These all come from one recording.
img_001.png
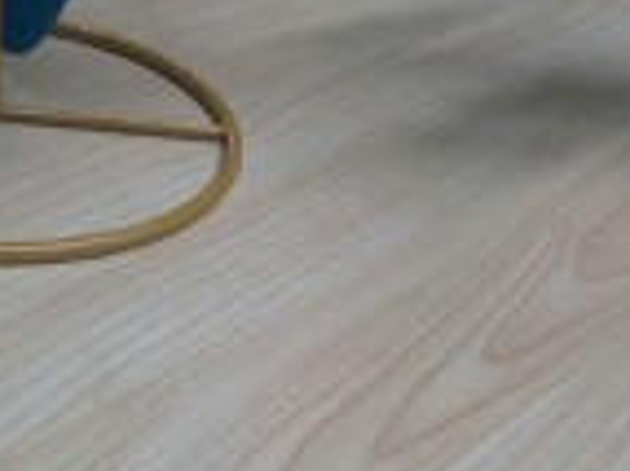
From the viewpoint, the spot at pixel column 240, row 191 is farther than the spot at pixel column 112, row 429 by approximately 95 mm.
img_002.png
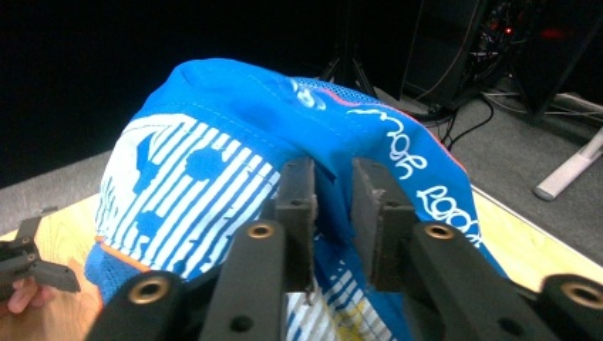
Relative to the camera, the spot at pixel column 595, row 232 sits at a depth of 1090 mm.
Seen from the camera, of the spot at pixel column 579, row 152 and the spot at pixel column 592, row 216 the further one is the spot at pixel column 579, row 152.
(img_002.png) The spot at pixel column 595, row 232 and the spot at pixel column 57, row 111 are 1890 mm apart.
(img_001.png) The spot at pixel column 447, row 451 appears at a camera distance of 208 mm.
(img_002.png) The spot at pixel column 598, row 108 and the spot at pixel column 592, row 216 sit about 804 mm from each other.
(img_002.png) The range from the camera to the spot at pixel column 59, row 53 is 919 mm.
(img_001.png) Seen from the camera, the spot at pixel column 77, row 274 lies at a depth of 228 mm.
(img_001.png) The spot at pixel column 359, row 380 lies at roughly 221 mm from the camera.
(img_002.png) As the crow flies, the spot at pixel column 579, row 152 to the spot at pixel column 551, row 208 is 380 mm.
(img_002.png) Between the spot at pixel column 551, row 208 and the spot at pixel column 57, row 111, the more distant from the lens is the spot at pixel column 551, row 208.
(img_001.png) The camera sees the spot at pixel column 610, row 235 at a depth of 312 mm.
